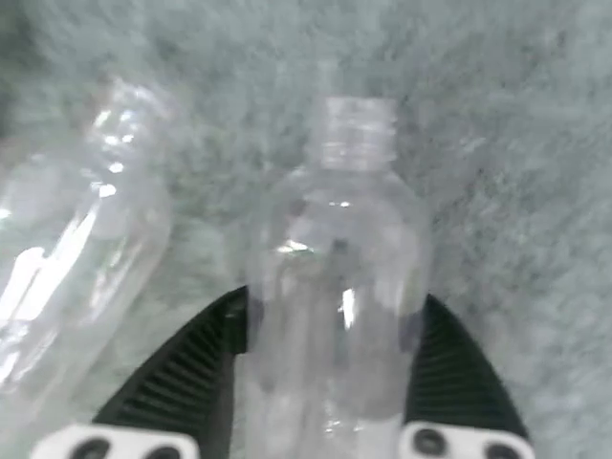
- How far is the point at <571, 186> from me, looking through this camera?
- 121 millimetres
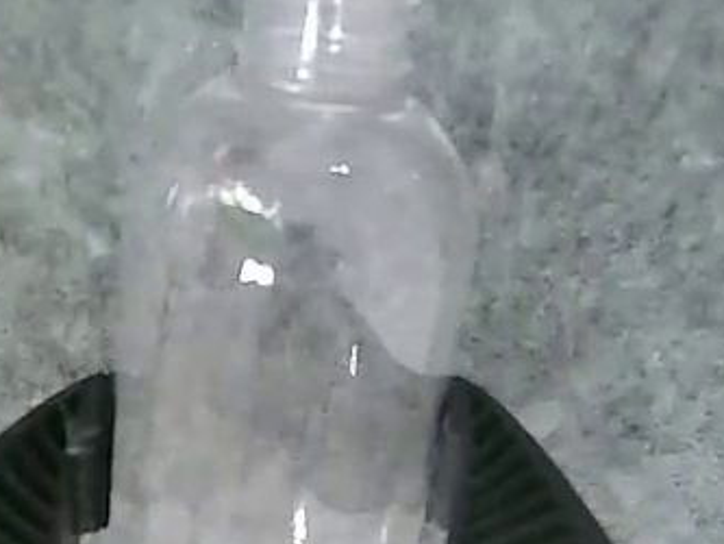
- How far is the point at <557, 142> from me, looking through this camera?
- 135 millimetres
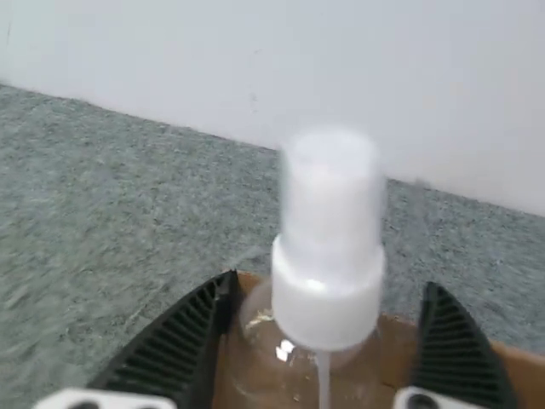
- How far is the point at <83, 363> from me, looking through this camera?
- 202 millimetres
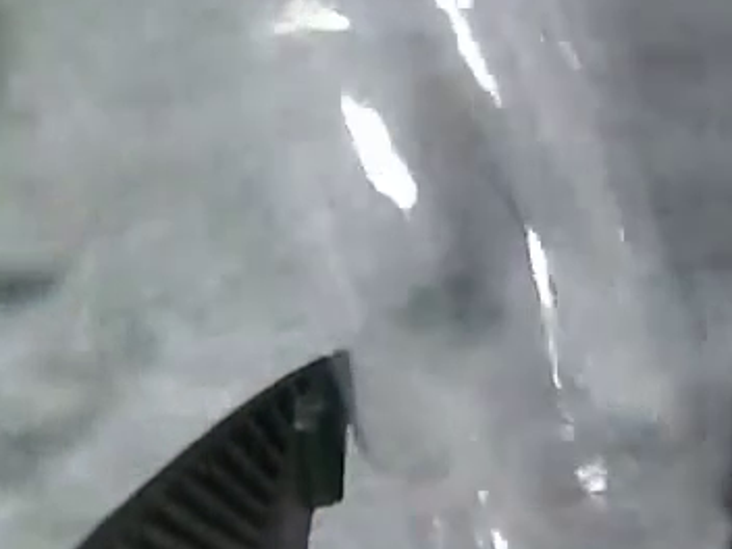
- How far is the point at <364, 510> from me, looking through this camera?
- 149 millimetres
